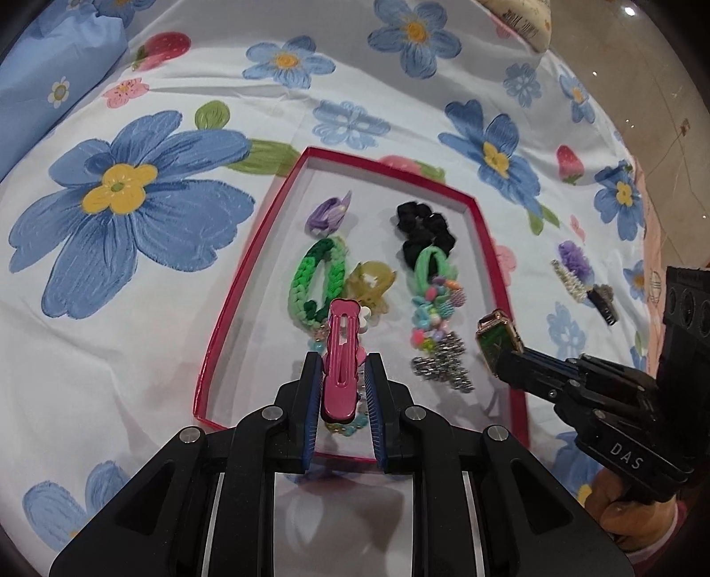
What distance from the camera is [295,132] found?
1.018ft

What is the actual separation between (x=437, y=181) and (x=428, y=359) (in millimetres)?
242

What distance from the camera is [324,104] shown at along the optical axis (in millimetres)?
329

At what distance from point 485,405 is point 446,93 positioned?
510 millimetres

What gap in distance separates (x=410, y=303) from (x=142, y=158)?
12.18 inches

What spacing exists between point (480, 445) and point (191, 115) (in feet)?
1.339

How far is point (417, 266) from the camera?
22.2 centimetres

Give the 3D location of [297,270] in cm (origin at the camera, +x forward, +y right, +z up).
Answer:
(20.1, -3.3, 1.6)

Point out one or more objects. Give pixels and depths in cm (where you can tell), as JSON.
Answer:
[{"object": "dark clip", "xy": [604, 302]}, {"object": "pink hair clip", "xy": [342, 355], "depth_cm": 12.0}, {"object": "silver chain", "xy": [444, 369]}, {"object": "black scrunchie", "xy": [426, 231], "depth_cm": 24.0}, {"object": "red-rimmed shallow box", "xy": [249, 262], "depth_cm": 17.9}, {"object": "purple bow", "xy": [329, 213], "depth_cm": 22.8}]

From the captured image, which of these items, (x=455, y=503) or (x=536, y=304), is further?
(x=536, y=304)

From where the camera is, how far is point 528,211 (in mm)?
381

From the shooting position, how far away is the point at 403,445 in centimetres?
7.0

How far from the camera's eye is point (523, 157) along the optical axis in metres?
0.475

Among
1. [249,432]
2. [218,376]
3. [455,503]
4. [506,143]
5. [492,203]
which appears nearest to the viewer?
[455,503]

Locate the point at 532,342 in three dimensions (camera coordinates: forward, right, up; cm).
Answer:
(23.6, 20.1, -5.4)

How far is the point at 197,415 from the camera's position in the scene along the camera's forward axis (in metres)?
0.114

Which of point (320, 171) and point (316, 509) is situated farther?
point (320, 171)

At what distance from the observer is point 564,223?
464 millimetres
